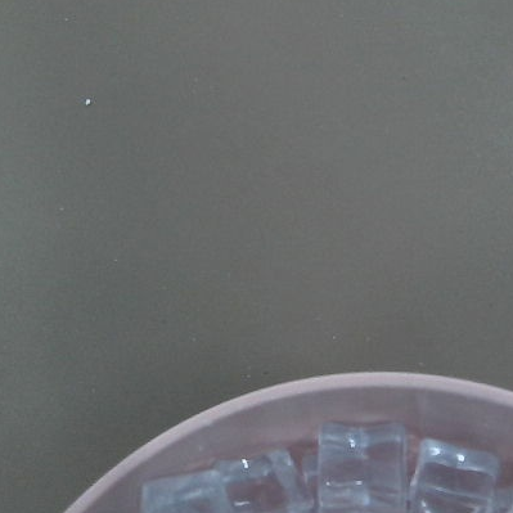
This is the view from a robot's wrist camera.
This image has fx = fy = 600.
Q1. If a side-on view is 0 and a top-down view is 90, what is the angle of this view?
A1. Around 63 deg.

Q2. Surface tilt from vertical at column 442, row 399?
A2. Around 66 deg.

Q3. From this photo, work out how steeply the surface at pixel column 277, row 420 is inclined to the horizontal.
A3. Around 41 deg.

